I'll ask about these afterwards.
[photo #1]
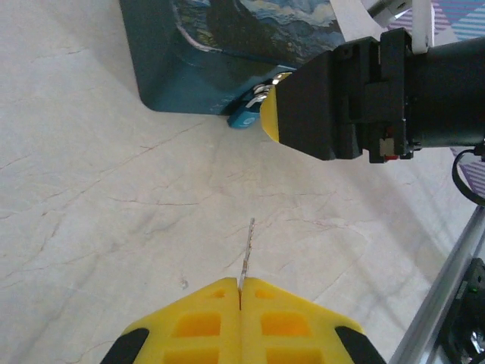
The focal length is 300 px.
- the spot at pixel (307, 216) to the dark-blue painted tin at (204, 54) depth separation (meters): 0.109
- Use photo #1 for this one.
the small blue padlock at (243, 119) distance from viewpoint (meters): 0.246
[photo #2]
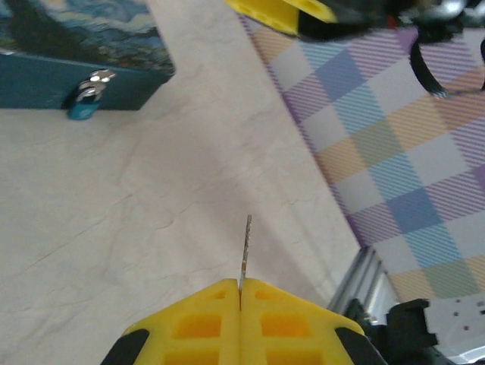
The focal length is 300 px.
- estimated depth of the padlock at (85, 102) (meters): 0.285
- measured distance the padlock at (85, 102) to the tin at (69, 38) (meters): 0.060
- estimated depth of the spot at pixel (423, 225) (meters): 0.667
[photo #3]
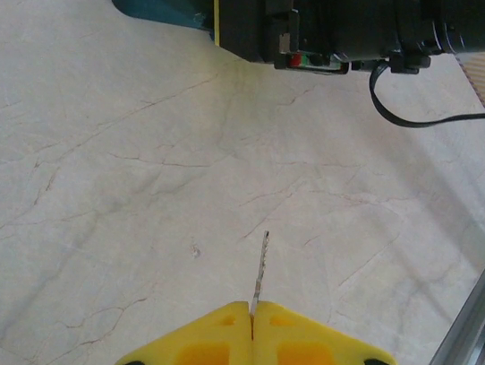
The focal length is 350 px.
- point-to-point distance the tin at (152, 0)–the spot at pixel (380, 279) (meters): 0.259
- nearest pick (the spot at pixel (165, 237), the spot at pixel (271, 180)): spot at pixel (165, 237)
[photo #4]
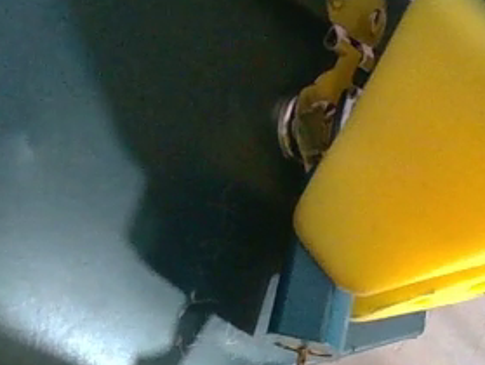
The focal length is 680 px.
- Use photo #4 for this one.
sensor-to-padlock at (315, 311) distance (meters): 0.090
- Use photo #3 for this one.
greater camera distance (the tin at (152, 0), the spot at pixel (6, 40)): tin at (152, 0)
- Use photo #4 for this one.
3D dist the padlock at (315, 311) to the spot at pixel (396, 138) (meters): 0.026
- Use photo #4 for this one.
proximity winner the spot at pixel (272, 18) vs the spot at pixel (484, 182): spot at pixel (484, 182)
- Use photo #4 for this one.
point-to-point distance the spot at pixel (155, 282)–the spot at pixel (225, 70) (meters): 0.033
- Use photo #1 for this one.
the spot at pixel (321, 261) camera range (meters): 0.266
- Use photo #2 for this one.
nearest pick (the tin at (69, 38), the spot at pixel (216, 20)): tin at (69, 38)
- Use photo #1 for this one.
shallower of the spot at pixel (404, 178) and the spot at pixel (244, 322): spot at pixel (244, 322)
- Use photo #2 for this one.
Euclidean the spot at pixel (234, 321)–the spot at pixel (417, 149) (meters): 0.699
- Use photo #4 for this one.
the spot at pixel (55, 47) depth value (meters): 0.082
